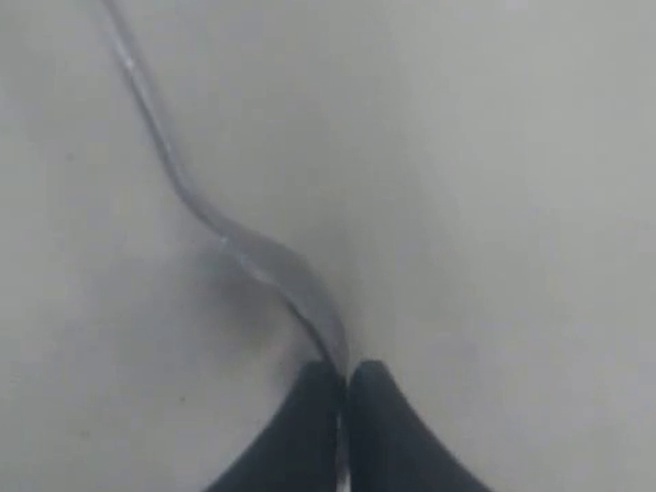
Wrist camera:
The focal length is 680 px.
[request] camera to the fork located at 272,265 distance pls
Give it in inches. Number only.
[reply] 5.2
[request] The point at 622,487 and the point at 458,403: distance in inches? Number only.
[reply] 1.8
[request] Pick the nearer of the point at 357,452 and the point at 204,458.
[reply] point at 357,452
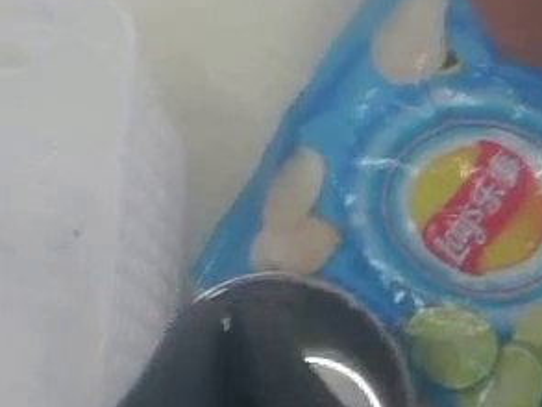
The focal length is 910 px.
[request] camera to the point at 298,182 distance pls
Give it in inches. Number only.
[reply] 10.9
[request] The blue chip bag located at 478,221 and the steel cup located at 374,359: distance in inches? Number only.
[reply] 2.0
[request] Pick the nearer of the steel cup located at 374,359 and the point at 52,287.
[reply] steel cup located at 374,359
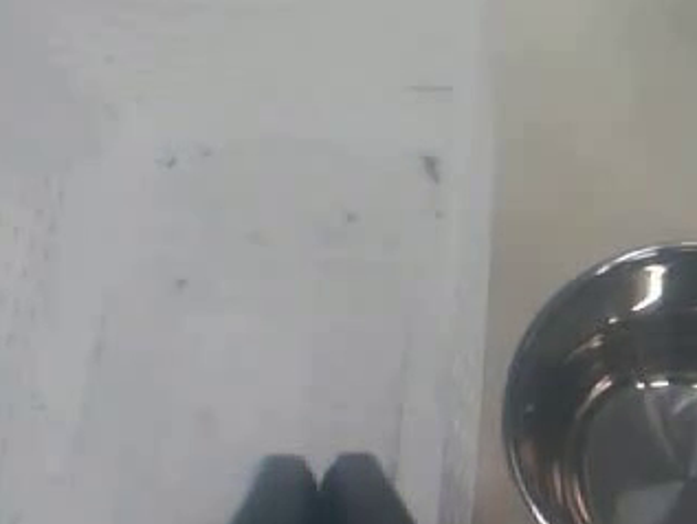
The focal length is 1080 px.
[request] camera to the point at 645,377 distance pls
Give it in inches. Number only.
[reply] 10.0
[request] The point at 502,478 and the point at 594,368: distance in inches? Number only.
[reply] 1.8
